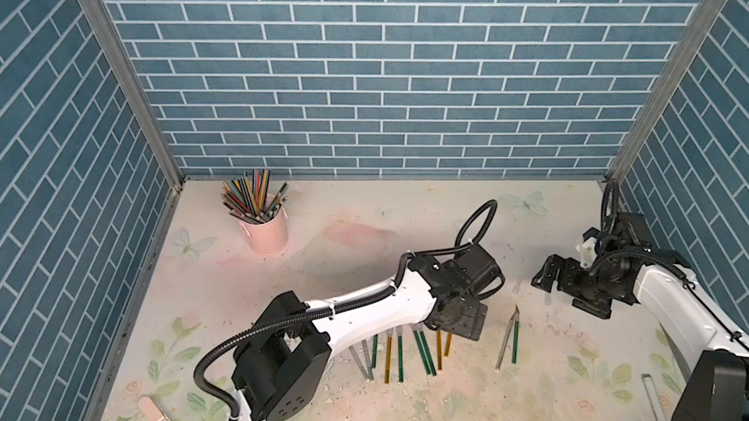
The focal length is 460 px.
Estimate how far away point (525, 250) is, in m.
1.123
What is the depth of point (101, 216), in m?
0.937
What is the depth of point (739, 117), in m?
0.848
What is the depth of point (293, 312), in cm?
51.9
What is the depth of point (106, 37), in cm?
93.4
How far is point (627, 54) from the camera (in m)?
1.005
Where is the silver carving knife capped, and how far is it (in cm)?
(500, 357), 91.9 cm
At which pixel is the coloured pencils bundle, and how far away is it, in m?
(246, 196), 1.000 m
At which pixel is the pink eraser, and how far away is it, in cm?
(157, 419), 81.5 cm
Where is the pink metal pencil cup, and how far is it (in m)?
(270, 237), 1.024 m
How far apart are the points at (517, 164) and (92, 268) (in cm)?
102.4
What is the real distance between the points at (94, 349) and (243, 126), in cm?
58.7
